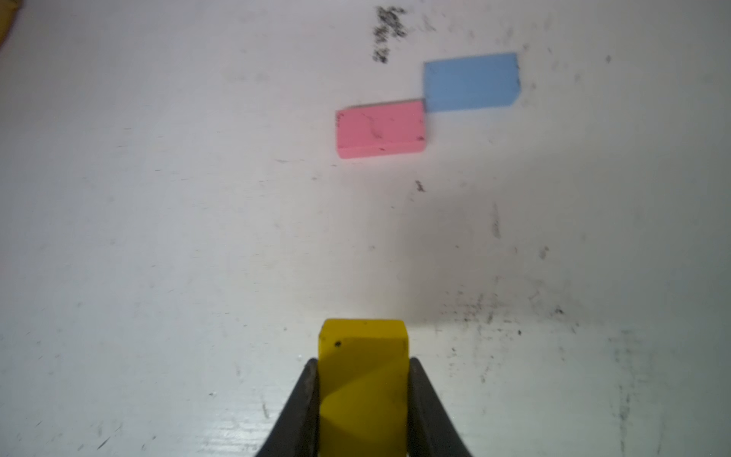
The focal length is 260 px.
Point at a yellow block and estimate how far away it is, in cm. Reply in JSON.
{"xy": [364, 348], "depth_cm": 8.3}
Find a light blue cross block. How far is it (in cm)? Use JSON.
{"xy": [468, 83], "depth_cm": 17.2}
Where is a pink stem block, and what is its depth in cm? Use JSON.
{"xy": [382, 129], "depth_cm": 17.4}
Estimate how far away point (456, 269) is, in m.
0.169
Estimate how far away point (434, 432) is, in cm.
6.3
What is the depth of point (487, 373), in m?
0.157
